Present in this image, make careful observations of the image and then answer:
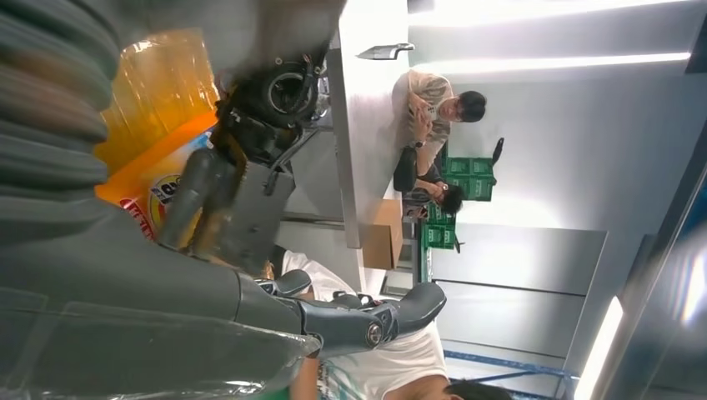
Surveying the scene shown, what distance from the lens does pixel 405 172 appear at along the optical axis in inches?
76.01

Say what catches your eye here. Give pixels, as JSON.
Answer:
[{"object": "bottle", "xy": [155, 180]}]
